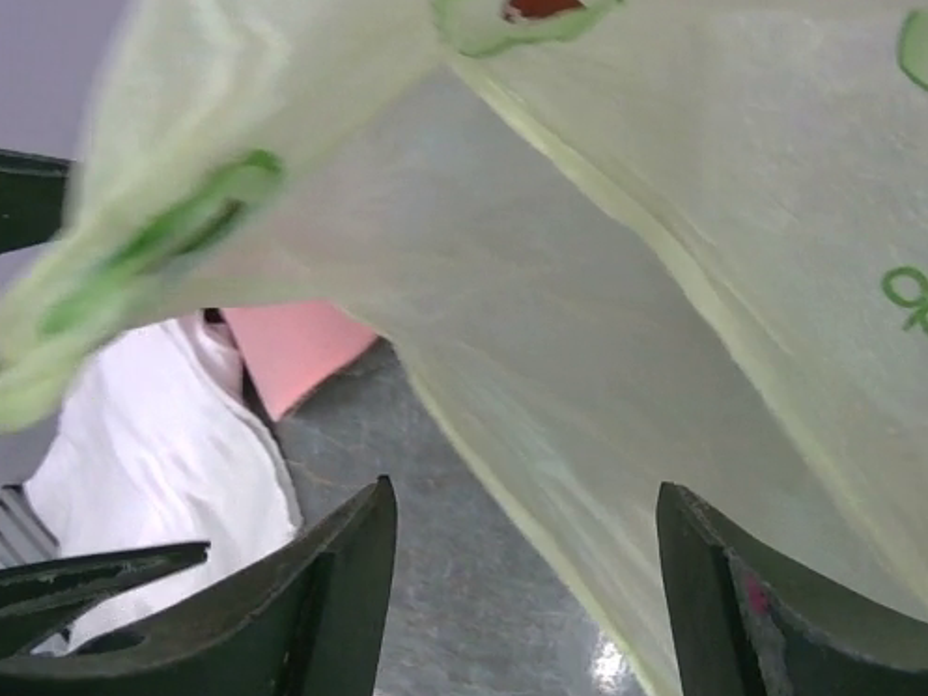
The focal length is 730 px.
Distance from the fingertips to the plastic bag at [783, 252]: 81 millimetres.
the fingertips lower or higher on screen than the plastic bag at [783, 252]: Lower.
